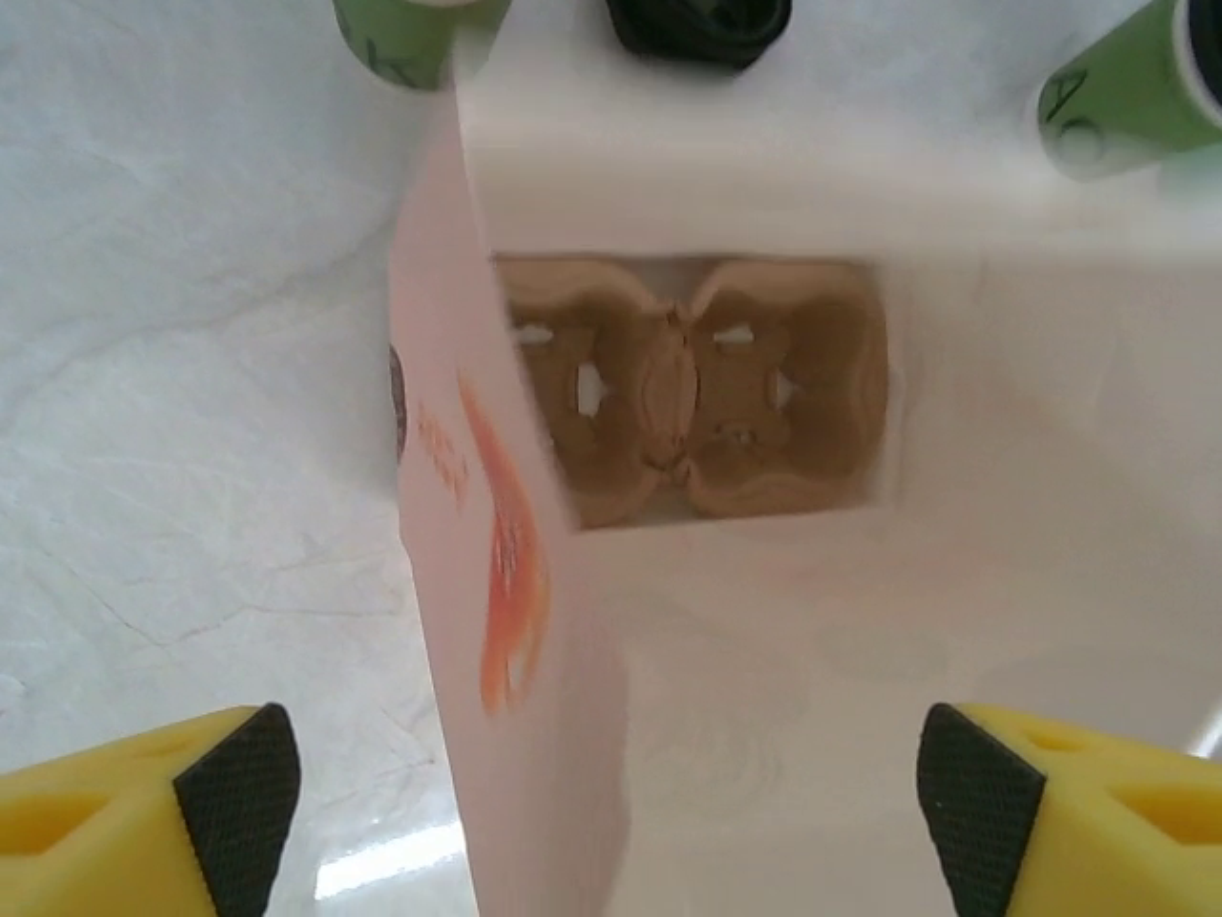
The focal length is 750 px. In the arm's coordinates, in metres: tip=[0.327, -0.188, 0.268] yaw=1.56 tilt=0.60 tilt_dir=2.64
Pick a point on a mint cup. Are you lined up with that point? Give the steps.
Mint cup: pixel (1131, 104)
Where the gripper would land, going straight down: (428, 577)
Offset right in the picture ≈ 0.325 m
Offset up in the picture ≈ 0.226 m
Picture right, in the arm's axes = (cos(yaw), sin(yaw)) = (cos(1.56), sin(1.56)) = (0.011, 1.000)
Picture up, in the arm's axes = (-sin(yaw), cos(yaw)) = (-1.000, 0.011)
Move = offset right × picture right + offset up × picture up = 0.325 × (0.011, 1.000) + 0.226 × (-1.000, 0.011) = (-0.222, 0.327) m
New position = tip + move = (0.327, -0.188) + (-0.222, 0.327) = (0.105, 0.139) m
Length of the move = √((-0.222)² + 0.327²) = 0.395 m
Lined up (within 0.02 m)? 0.395 ≥ 0.02, so no
